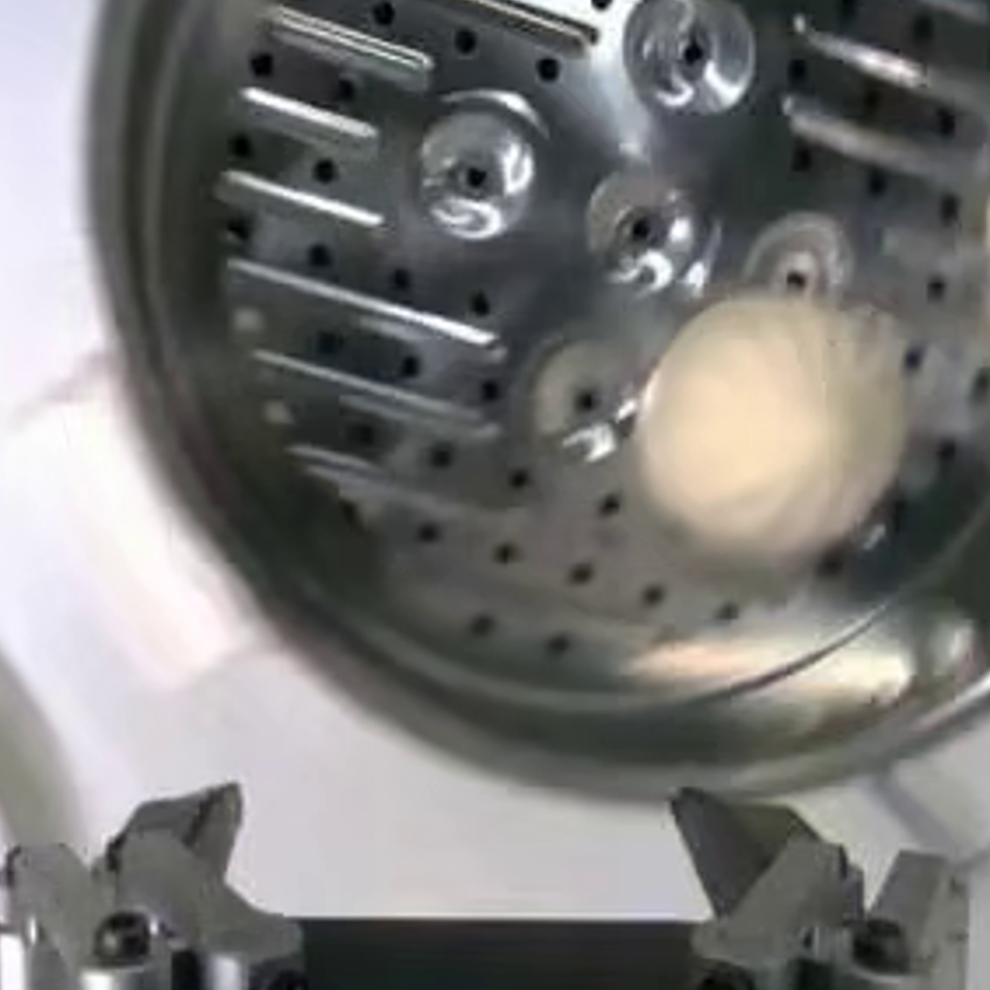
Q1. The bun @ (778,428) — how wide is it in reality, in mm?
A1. 73 millimetres

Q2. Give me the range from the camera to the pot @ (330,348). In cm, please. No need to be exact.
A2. 34 centimetres

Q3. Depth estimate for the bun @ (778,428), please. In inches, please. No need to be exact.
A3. 12 inches

